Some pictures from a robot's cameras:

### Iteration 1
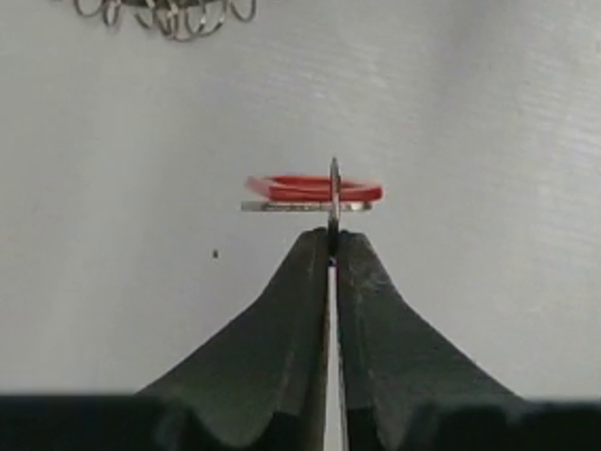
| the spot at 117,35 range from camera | 373 millimeters |

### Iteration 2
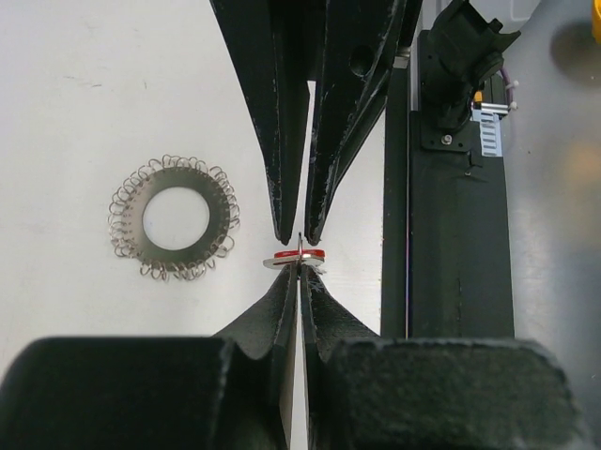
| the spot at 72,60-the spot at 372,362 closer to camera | The spot at 372,362 |
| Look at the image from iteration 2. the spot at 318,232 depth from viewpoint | 160 millimeters |

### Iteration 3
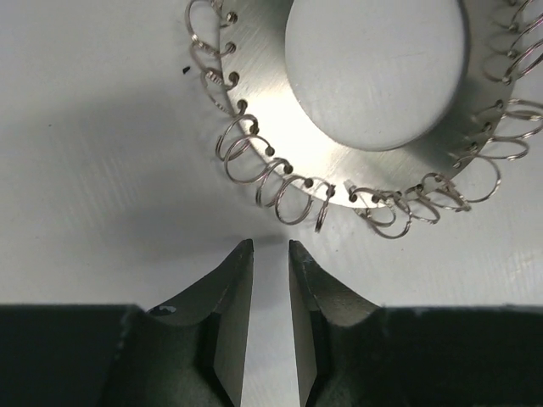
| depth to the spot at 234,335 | 101 millimeters |
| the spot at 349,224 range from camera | 159 millimeters |
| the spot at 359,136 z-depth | 151 millimeters |
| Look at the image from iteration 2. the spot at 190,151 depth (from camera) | 500 millimeters |

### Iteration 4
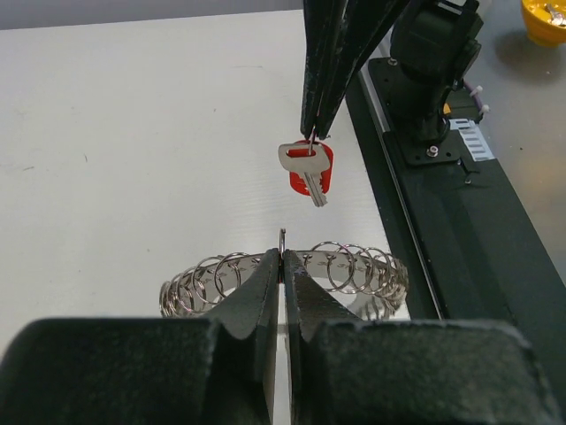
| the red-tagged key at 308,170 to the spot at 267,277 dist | 84 millimeters |
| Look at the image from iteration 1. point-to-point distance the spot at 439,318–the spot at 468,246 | 36 millimeters |

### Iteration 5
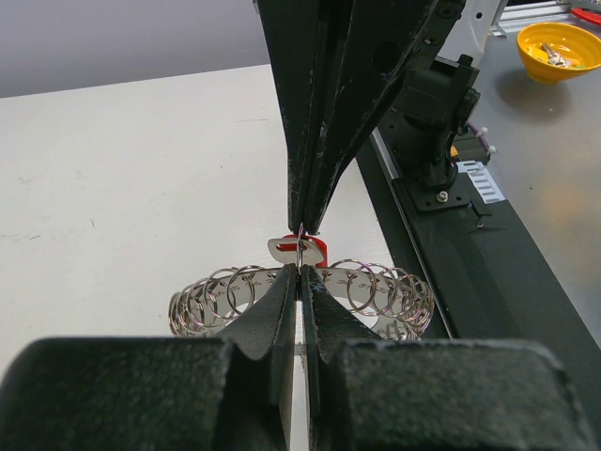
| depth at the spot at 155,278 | 409 millimeters |
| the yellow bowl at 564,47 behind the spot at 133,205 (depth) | 120 millimeters |
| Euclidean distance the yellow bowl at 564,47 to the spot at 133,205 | 698 millimeters |

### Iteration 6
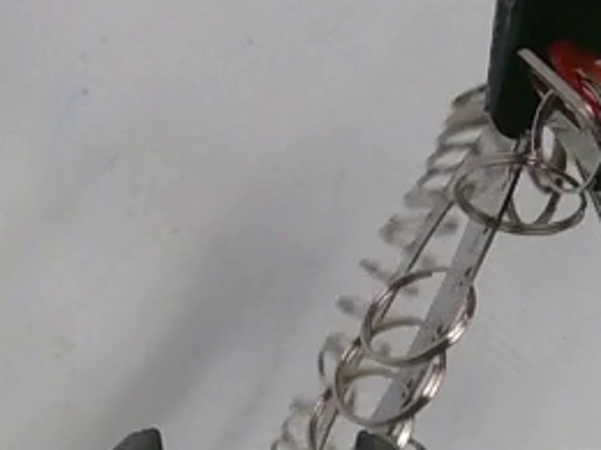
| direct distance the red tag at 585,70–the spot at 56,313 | 263 millimeters |
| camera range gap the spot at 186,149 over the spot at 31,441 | 58 millimeters |
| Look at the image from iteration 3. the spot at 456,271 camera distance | 175 millimeters |
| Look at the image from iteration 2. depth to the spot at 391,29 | 110 millimeters |
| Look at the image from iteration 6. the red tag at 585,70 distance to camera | 152 millimeters |
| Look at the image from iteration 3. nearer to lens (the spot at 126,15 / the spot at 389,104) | The spot at 126,15 |
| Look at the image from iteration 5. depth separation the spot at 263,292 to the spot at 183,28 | 450 millimeters |
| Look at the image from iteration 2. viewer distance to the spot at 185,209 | 479 millimeters |
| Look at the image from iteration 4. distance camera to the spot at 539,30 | 513 millimeters |
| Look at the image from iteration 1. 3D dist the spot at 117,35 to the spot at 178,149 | 58 millimeters |
